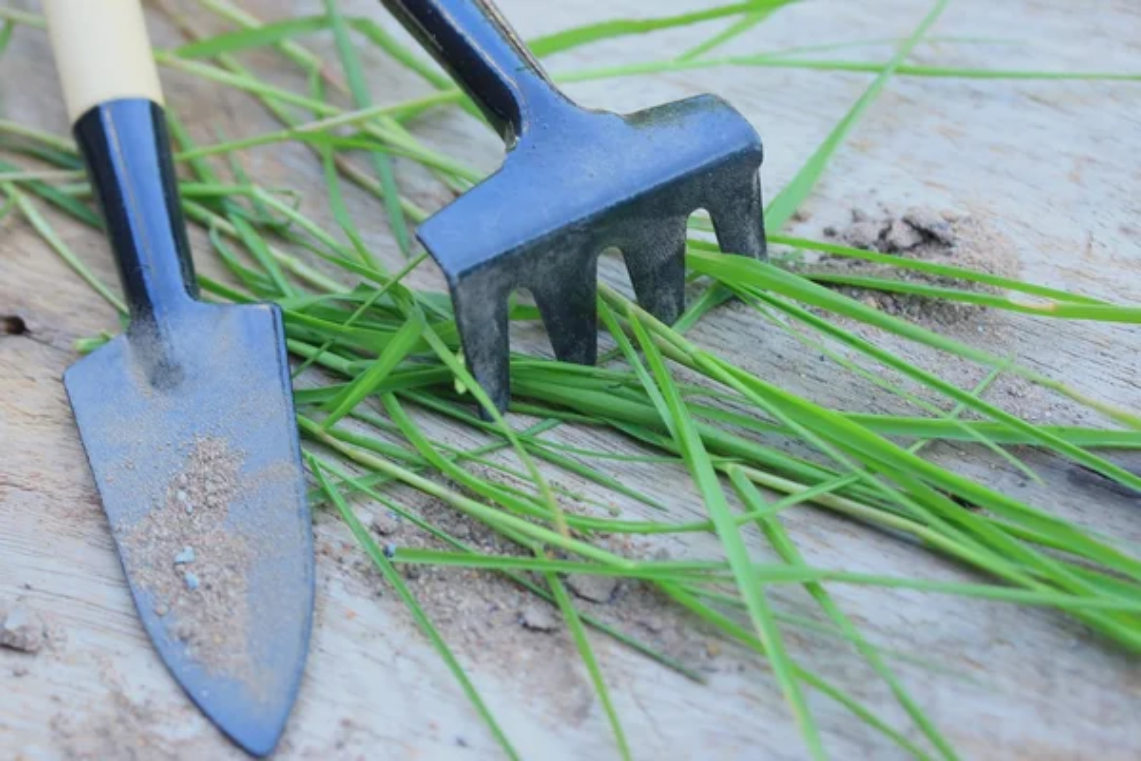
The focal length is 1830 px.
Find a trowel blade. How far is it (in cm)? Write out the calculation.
Location: (206, 505)
Edge pixels: (172, 318), (259, 752)
Apparent span = sqrt((259 - 172)^2 + (752 - 318)^2) = 443 px
Physical span ≈ 8.0 cm
Depth = focal length * physical span / apparent span = 1830 * 8.0 / 443 = 33.0 cm
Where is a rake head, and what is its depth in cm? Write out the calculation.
Location: (594, 214)
Edge pixels: (453, 301), (754, 130)
Apparent span = sqrt((754 - 453)^2 + (301 - 130)^2) = 346 px
Physical span ≈ 6.5 cm
Depth = focal length * physical span / apparent span = 1830 * 6.5 / 346 = 34.4 cm
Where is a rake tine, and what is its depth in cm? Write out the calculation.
Location: (483, 337)
Edge pixels: (472, 280), (501, 408)
Apparent span = sqrt((501 - 472)^2 + (408 - 280)^2) = 131 px
Physical span ≈ 2.4 cm
Depth = focal length * physical span / apparent span = 1830 * 2.4 / 131 = 33.5 cm
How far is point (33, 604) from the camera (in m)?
0.326
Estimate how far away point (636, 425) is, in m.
0.349
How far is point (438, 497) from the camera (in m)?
0.343
